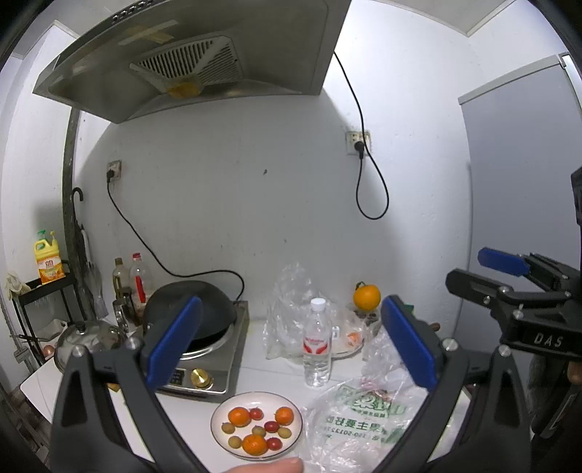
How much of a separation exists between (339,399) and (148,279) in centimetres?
71.9

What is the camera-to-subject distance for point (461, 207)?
0.763 metres

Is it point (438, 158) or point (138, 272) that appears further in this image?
point (438, 158)

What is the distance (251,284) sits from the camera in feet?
2.595

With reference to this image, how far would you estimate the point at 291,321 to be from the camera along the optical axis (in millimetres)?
505

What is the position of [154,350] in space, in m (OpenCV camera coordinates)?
(-0.050, 0.043, 0.064)

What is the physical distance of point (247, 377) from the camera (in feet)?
1.590

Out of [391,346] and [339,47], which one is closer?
[391,346]

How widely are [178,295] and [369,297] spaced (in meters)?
0.586

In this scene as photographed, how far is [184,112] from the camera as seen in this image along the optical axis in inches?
27.65

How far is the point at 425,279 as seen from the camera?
0.800m

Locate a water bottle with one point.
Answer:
[317, 344]

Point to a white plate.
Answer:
[218,434]

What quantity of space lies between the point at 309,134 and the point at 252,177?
248 mm

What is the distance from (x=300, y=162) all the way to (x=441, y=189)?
23.34 inches

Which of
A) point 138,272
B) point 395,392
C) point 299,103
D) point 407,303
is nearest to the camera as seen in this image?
point 395,392

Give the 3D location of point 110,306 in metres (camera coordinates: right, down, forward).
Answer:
(-0.891, 0.357, 0.797)

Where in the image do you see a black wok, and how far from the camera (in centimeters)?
(208, 312), 55.8 centimeters

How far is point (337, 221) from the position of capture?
0.766 meters

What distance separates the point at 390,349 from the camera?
1.342 ft

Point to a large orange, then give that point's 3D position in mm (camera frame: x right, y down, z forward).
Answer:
(366,297), at (256, 204, 684)
